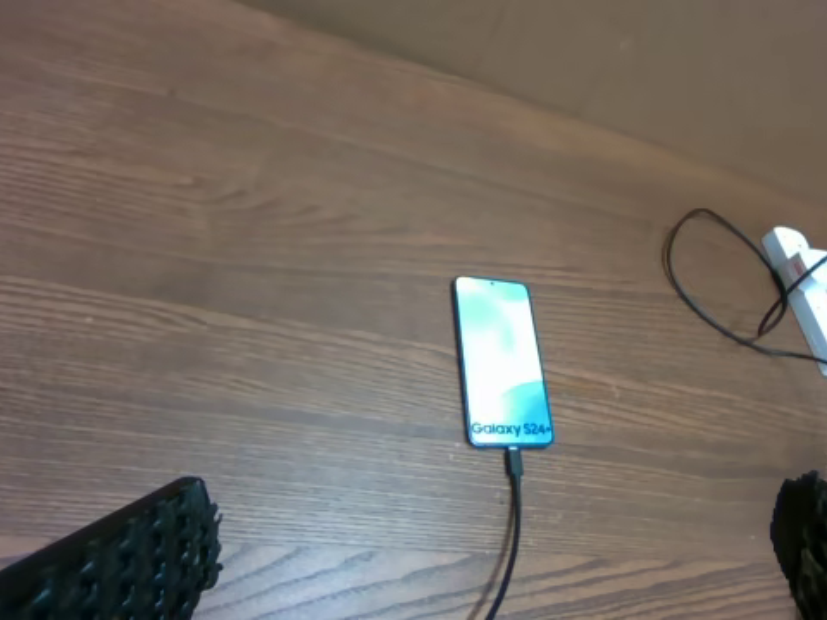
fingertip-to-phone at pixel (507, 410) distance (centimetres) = 36.6
